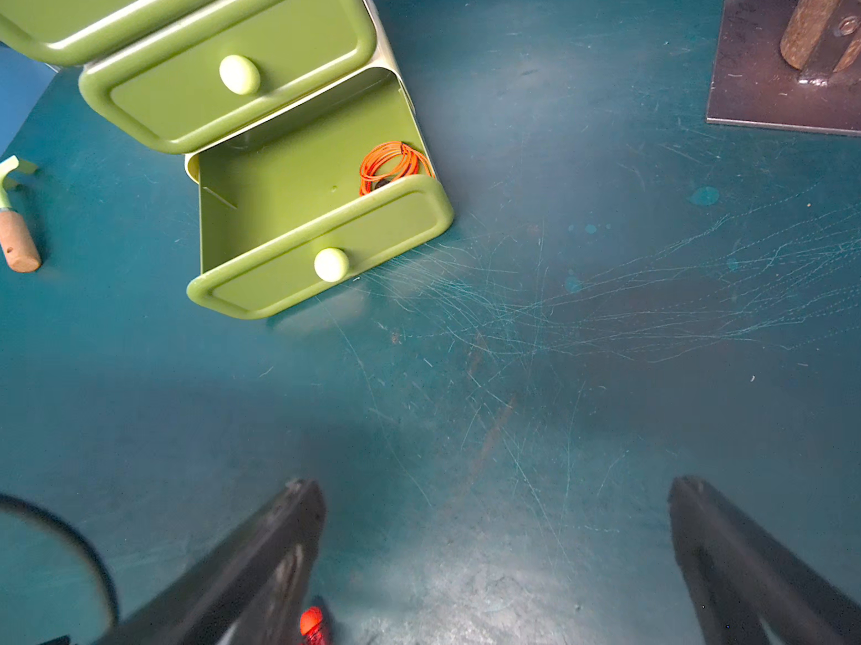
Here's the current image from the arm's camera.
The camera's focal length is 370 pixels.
Input: how far to strafe and how far to raise or lower to aim at the drawer seen at (x=300, y=27)
Tell me briefly.
Output: 13.3 centimetres left and 12.9 centimetres up, then it's aligned.
Input: What's the remaining forward stroke to the smooth round knob seen at (x=330, y=262)? Tell me briefly.
Output: Around 19.9 centimetres to go.
Input: Compute the lateral displacement of the smooth round knob seen at (x=330, y=262) from the center of the fingertips. Answer in a sentence.
Output: It comes to 11.9 centimetres left.
Input: Project the fingertip-to-drawer seen at (x=300, y=27) vector onto the approach axis: how long is it? Tell me briefly.
Output: 24.9 centimetres in the pointing direction.
